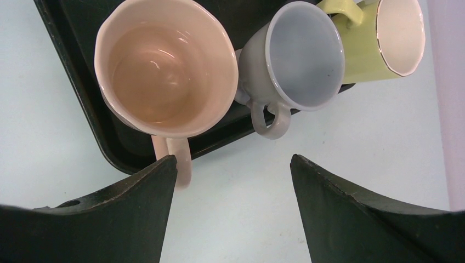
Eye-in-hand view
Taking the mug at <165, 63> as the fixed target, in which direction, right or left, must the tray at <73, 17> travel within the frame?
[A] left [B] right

[B]

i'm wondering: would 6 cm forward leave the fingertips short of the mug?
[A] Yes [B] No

[A]

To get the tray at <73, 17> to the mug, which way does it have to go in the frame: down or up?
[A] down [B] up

[A]

